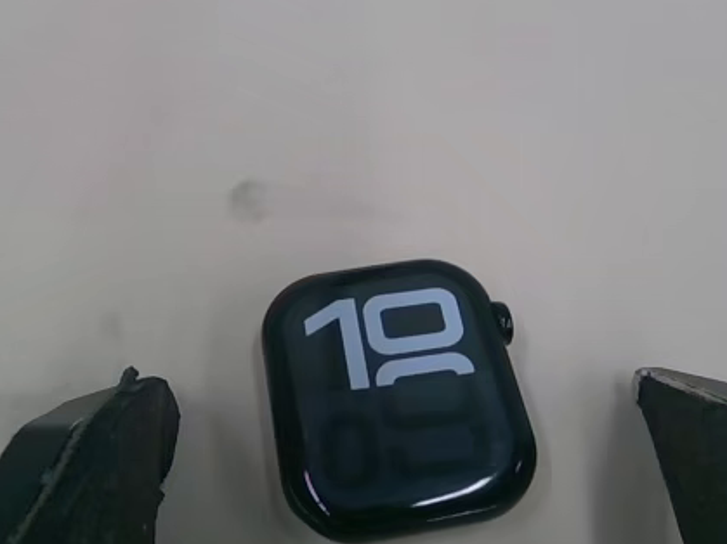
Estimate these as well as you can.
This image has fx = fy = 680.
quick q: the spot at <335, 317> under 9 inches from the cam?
Yes.
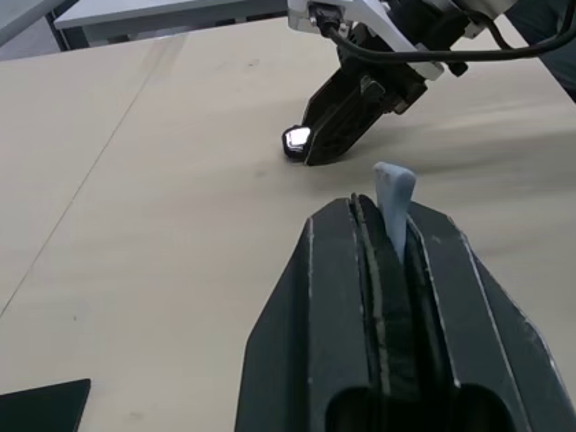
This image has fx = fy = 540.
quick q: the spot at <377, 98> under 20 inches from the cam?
Yes.
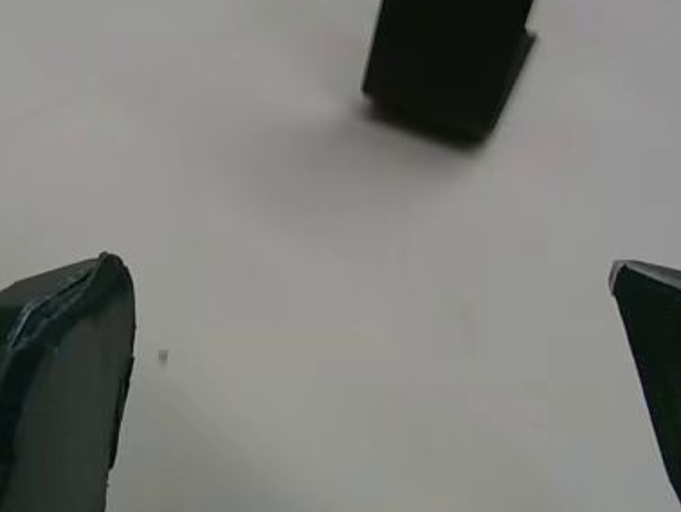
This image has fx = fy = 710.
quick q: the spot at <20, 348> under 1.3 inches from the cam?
No.
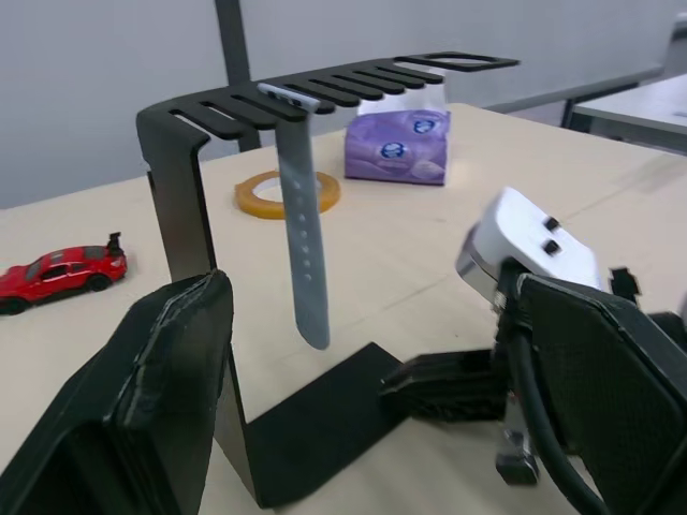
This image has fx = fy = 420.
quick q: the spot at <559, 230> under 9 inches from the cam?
Yes.
